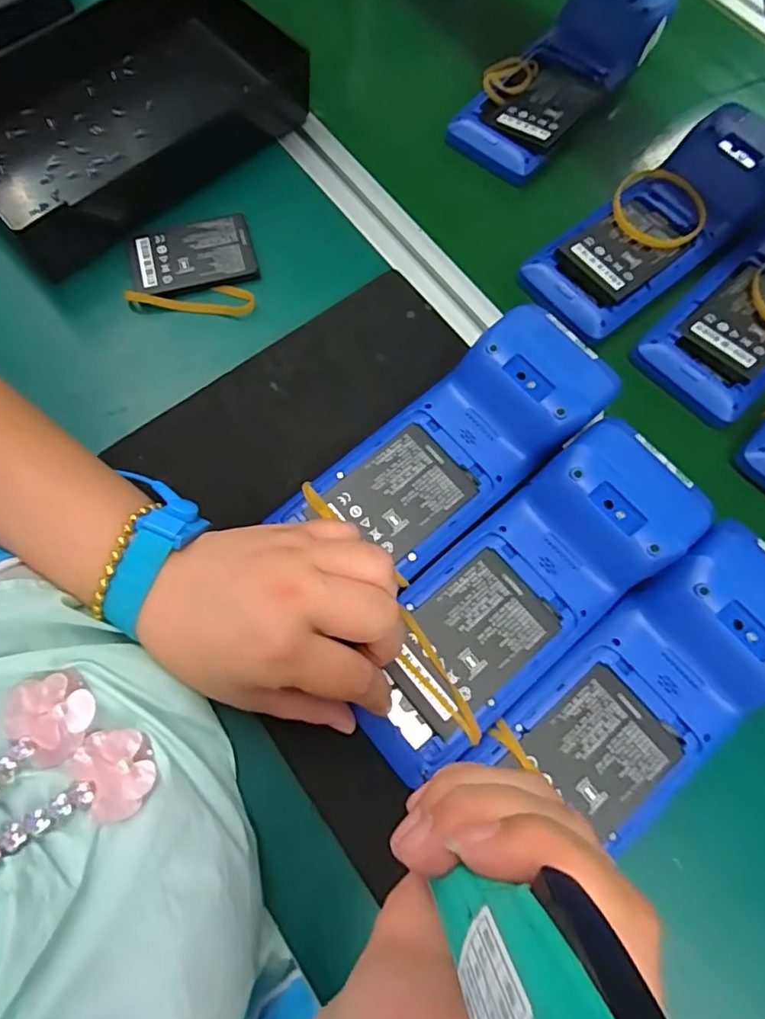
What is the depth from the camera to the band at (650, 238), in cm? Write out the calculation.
Opposite edges: (611, 211), (706, 211)
Real size across the view: about 7.2 cm
Apparent size = 706 - 611 = 95 px
Focal length: about 580 px
Distance from the camera = focal length * real size / apparent size = 580 * 7.2 / 95 = 44.0 cm
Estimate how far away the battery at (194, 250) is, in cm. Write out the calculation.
Opposite edges: (130, 270), (253, 245)
Real size across the view: about 9.1 cm
Apparent size = sqrt((253 - 130)^2 + (270 - 245)^2) = 126 px
Distance from the camera = focal length * real size / apparent size = 580 * 9.1 / 126 = 41.9 cm
